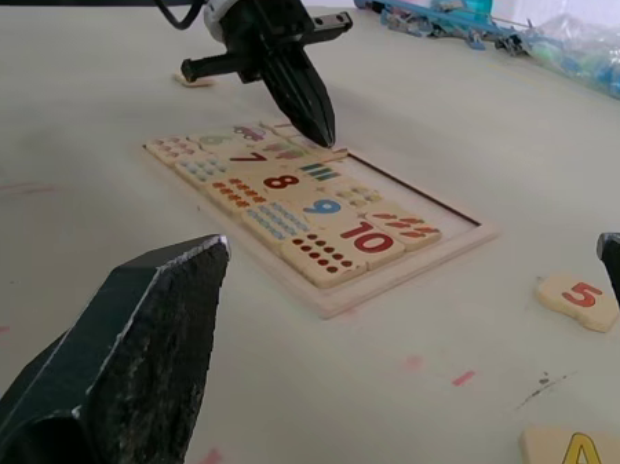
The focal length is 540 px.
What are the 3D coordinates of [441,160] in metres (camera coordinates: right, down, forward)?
(0.094, -0.051, 0.376)

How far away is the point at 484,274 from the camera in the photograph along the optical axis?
0.259 metres

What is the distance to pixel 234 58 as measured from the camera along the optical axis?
374mm

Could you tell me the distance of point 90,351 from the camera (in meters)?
0.064

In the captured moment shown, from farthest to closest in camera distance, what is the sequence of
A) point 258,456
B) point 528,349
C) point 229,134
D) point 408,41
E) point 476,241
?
point 408,41 → point 229,134 → point 476,241 → point 528,349 → point 258,456

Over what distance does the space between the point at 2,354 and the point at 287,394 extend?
10.1cm

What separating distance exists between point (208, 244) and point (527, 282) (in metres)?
0.203

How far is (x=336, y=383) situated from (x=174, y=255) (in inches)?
4.92

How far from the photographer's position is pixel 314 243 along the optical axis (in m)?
0.263

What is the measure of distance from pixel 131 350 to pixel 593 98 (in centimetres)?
62.9

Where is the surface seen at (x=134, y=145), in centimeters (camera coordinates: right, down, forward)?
(-11.3, -5.6, 35.9)

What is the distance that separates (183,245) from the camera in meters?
0.092

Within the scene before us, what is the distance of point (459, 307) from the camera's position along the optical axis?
0.775 ft

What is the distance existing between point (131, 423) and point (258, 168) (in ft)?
0.892

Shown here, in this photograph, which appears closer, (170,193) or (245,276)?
(245,276)

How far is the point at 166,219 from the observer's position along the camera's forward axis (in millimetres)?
283

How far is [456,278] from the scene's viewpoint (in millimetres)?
255

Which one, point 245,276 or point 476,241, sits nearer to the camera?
point 245,276

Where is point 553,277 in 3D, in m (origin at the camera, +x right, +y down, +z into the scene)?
(0.120, 0.023, 0.256)

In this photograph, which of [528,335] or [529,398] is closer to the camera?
[529,398]

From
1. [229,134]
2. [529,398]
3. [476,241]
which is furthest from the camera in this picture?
[229,134]

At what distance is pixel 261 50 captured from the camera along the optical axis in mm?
359

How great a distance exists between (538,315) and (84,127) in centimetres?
31.2
